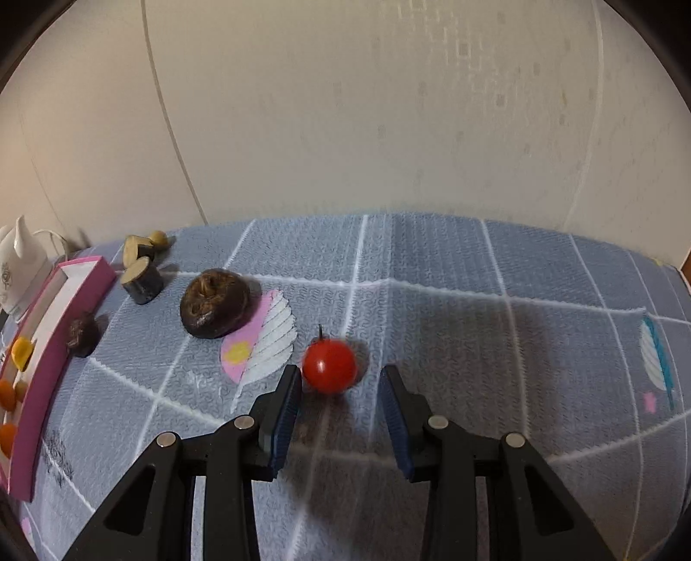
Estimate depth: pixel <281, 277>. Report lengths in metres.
It's 0.186 m away.
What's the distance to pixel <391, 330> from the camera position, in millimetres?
It's about 147 mm away.
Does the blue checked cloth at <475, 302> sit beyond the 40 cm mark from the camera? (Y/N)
N
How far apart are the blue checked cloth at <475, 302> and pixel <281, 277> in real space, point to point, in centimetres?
approx 13.3 cm
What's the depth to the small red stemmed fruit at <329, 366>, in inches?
4.5 in, roughly.
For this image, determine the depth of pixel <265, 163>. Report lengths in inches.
Pixel <265, 163> sits about 8.2 in away.
